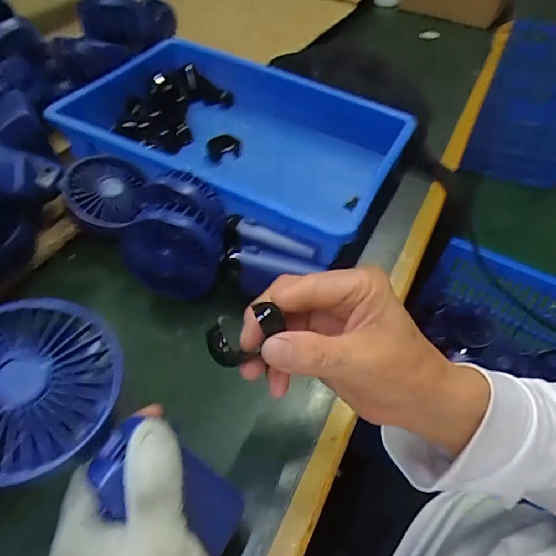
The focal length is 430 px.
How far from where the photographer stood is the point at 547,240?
61.23 inches

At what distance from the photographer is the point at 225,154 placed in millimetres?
533

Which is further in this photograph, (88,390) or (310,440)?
(310,440)

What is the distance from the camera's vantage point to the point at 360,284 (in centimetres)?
24.1

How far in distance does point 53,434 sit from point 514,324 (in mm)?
981

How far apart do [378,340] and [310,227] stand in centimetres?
18.2

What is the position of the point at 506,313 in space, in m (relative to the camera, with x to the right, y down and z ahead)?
(0.509, 0.078, 0.953)

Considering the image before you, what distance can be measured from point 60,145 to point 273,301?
1.350 feet

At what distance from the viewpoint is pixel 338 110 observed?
556 mm

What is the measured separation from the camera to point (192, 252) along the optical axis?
372mm

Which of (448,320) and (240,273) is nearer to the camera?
(240,273)

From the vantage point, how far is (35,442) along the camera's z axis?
194mm

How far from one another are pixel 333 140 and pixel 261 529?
0.462m

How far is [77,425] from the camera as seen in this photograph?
200mm

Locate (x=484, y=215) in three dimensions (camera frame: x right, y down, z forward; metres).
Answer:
(0.748, -0.227, 1.546)

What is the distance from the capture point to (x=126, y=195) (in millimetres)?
442

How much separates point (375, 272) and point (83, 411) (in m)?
0.169

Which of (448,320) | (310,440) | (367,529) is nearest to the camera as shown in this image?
(310,440)

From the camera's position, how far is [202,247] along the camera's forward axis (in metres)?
0.369

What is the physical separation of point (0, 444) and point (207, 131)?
0.446 meters

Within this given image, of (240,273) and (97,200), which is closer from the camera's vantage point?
(240,273)

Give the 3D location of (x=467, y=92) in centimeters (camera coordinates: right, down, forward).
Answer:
(53.6, -52.5, 121.2)

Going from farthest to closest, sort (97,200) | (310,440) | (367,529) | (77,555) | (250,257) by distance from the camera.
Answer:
(367,529), (97,200), (250,257), (310,440), (77,555)
